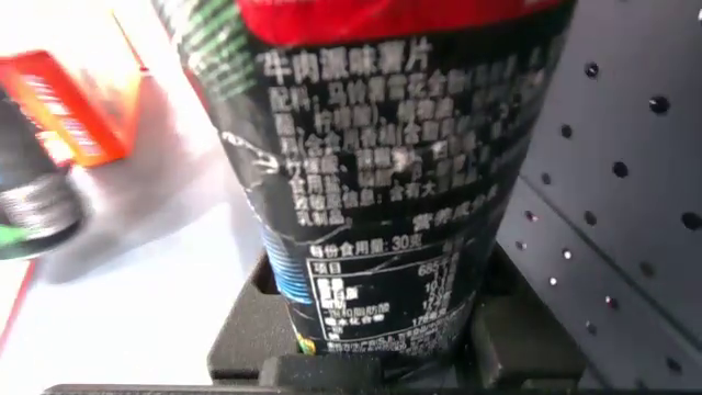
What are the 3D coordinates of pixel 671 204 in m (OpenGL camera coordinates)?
(0.108, -0.002, -0.121)

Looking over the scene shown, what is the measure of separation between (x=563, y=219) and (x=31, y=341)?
302 millimetres

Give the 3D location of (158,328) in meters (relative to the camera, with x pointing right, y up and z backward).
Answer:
(-0.114, -0.077, -0.212)

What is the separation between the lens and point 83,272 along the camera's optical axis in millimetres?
242

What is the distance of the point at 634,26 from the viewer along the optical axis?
0.113 m

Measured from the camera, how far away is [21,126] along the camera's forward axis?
20.7 cm

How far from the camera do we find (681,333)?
0.432ft

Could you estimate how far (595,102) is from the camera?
0.448 feet

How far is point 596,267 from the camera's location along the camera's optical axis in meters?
0.163

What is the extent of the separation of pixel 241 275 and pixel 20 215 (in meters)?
0.133

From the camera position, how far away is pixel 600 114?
0.136 metres

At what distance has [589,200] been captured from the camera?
0.515 feet

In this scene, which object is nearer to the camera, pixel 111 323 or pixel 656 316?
pixel 656 316

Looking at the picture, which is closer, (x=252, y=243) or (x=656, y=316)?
(x=656, y=316)

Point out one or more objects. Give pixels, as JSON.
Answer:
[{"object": "back chip can", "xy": [383, 165]}]

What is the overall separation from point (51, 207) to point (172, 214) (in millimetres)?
72

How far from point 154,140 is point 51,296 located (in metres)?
0.156

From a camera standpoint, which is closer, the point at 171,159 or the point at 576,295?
the point at 576,295
